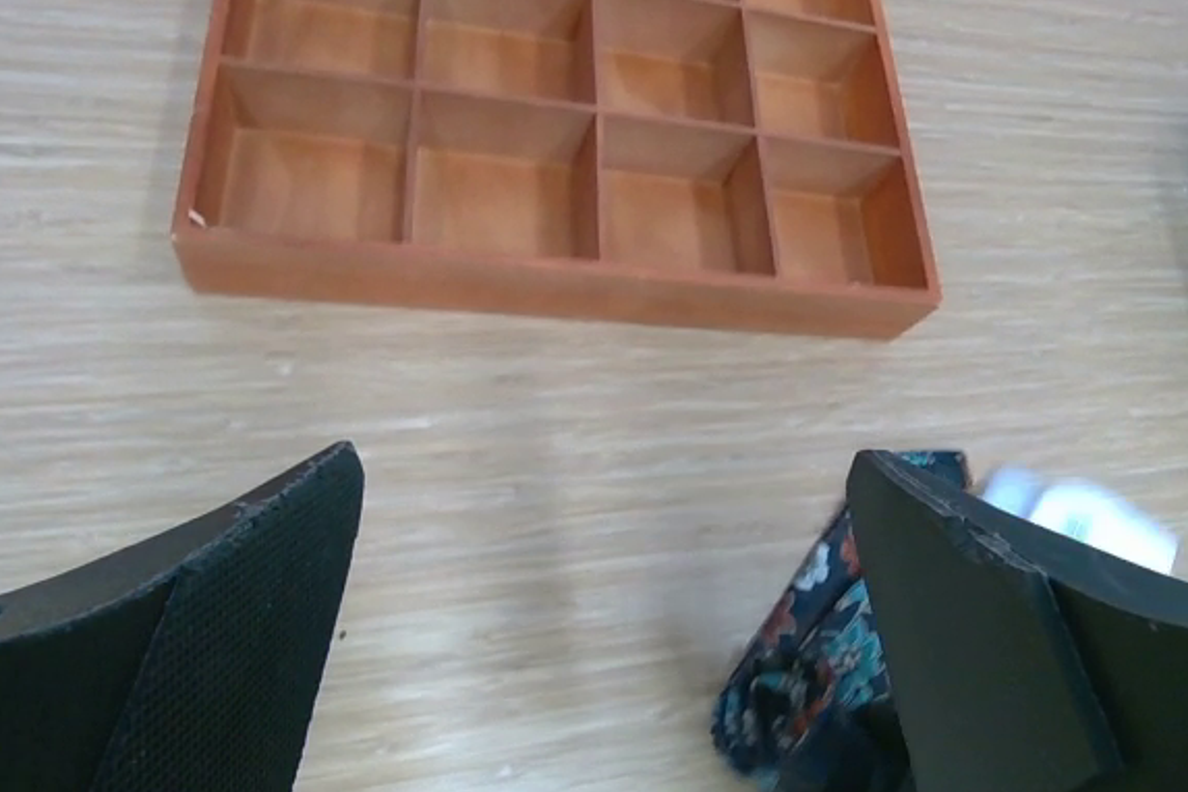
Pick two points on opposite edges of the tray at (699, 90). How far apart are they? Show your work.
Physical span: about 34.4 cm
Opposite edges: (202, 67), (903, 116)
Span in pixels = sqrt((903 - 202)^2 + (116 - 67)^2) = 703 px
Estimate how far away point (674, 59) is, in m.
0.47
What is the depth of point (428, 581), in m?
0.33
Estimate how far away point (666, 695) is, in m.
0.34
